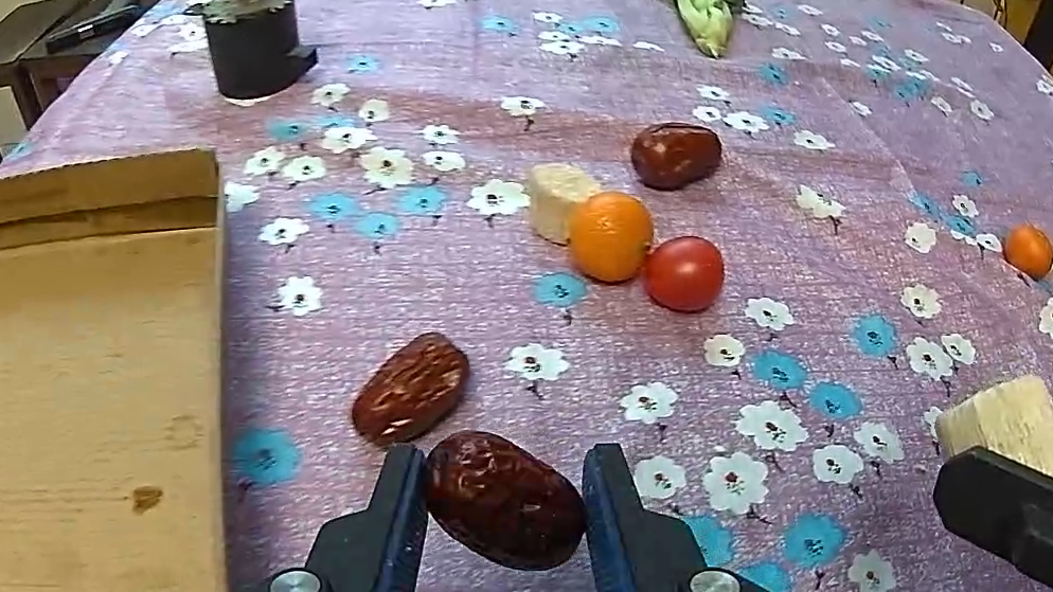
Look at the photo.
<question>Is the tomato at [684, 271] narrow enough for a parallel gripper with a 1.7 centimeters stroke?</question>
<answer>No</answer>
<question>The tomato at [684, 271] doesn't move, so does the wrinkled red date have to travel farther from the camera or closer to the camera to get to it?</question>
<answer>Farther</answer>
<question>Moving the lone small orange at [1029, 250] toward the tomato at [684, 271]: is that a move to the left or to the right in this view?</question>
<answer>Left</answer>
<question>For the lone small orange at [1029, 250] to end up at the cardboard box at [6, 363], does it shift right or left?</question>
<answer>Left</answer>
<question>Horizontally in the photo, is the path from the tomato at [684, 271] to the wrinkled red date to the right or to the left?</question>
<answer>Left</answer>
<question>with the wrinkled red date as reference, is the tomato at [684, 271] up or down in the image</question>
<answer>Up</answer>
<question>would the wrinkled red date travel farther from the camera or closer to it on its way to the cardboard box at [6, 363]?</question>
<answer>Farther</answer>
